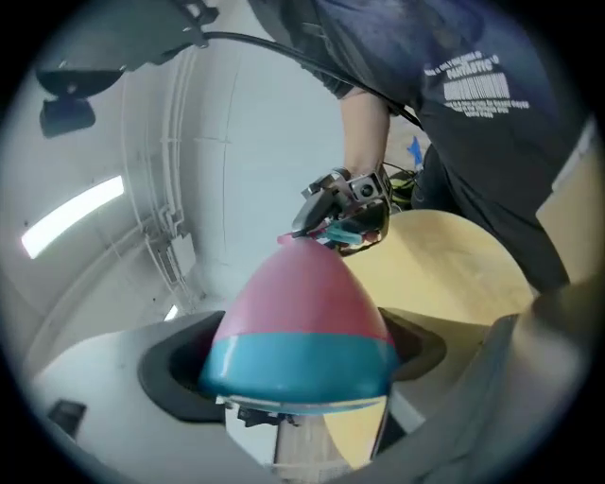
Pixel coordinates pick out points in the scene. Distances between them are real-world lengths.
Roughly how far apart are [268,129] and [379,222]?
2419 millimetres

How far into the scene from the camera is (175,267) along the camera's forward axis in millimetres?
2522

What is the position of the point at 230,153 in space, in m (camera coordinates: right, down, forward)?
(-1.200, -1.446, 2.035)

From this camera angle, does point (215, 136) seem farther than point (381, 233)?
Yes

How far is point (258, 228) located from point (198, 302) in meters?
3.820

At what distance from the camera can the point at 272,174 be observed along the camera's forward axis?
223.1 centimetres

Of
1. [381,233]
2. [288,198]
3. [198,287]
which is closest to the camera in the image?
[381,233]

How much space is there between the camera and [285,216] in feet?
8.695

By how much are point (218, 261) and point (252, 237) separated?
141.4 cm

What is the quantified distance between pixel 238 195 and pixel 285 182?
36.13 inches

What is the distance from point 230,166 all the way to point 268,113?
107.5cm

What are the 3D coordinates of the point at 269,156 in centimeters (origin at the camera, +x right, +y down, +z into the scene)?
(-51.1, -133.4, 206.6)

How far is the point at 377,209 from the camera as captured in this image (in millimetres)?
174

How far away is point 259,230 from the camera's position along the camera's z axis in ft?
9.357

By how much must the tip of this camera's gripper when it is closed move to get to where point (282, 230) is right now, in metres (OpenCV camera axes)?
(-0.403, -0.245, 2.721)

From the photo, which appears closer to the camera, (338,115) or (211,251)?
(338,115)

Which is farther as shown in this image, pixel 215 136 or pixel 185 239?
pixel 185 239

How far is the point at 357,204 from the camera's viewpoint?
18.4cm

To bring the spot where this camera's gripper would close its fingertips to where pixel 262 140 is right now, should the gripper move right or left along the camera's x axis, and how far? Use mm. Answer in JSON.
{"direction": "left", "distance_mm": 624}

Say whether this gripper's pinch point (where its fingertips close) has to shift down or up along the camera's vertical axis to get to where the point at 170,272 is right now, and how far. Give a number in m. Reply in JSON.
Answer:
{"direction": "down", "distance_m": 0.669}

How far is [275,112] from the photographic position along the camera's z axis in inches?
65.94

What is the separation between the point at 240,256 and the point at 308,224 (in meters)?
3.538

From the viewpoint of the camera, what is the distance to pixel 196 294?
158.47 inches

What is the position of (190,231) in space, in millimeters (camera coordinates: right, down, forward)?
(-2712, -210, 2965)

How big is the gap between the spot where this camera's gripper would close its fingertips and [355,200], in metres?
0.147

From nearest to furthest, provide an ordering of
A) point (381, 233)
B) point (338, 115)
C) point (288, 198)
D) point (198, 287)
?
point (381, 233), point (338, 115), point (288, 198), point (198, 287)

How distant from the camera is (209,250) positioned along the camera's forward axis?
3267 mm
